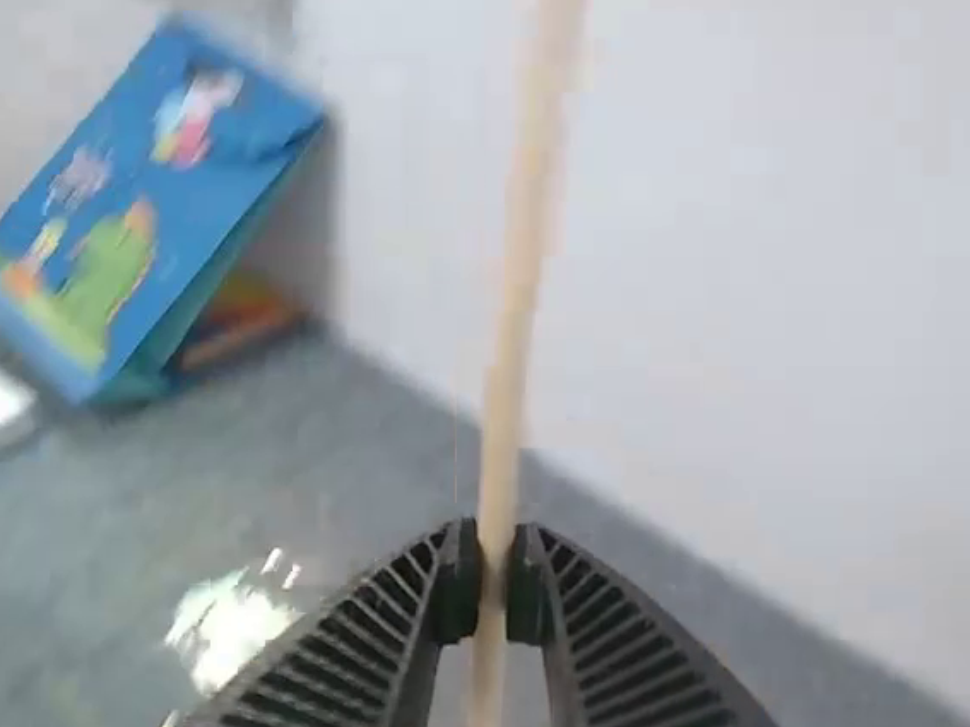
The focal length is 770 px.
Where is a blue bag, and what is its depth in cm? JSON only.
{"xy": [146, 240], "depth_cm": 59.1}
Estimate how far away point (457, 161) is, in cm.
54.4
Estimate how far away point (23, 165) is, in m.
0.742
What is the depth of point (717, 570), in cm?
53.2
